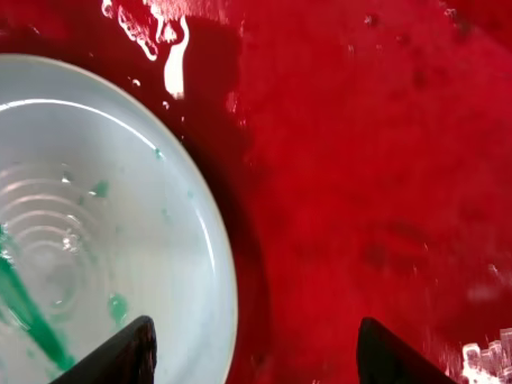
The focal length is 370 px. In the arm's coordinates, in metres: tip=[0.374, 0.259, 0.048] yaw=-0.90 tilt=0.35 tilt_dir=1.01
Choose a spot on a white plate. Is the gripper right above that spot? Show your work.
White plate: pixel (26, 133)
Where the gripper would land: (273, 272)
Error right in the picture: about -0.107 m
Error up in the picture: about 0.058 m
Picture right, in the arm's axes = (cos(yaw), sin(yaw)) = (cos(-0.90), sin(-0.90)) = (0.622, -0.783)
Picture up, in the arm's axes = (-sin(yaw), cos(yaw)) = (0.783, 0.622)
Move = error right * picture right + error up * picture up = -0.107 * (0.622, -0.783) + 0.058 * (0.783, 0.622) = (-0.021, 0.120) m
Target = tip + move = (0.374, 0.259) + (-0.021, 0.120) = (0.353, 0.379) m
Length of the move = sqrt((-0.021)^2 + 0.120^2) = 0.122 m
Lined up (within 0.02 m)? 0.122 >= 0.02, so no
